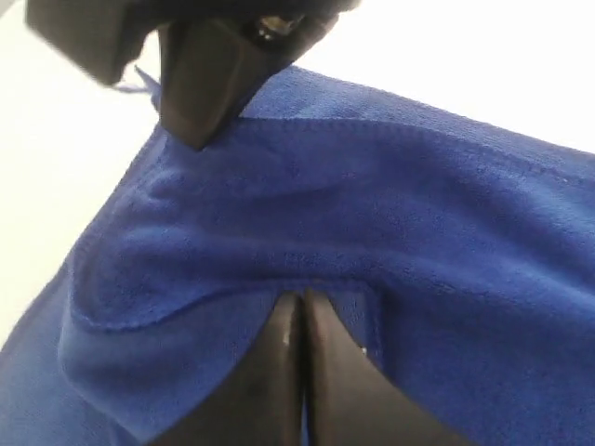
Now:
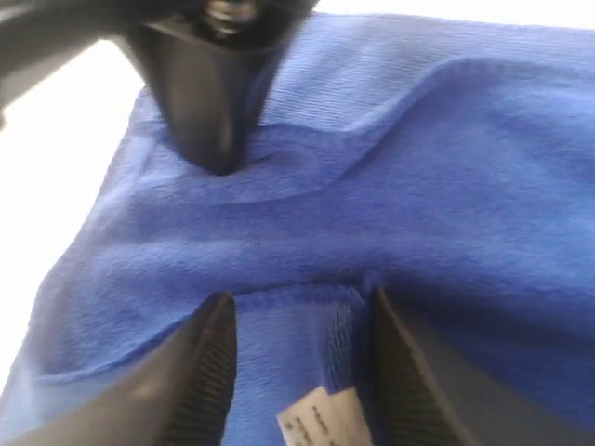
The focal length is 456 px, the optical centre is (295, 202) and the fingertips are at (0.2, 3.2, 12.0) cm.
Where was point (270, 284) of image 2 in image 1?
[281, 274]
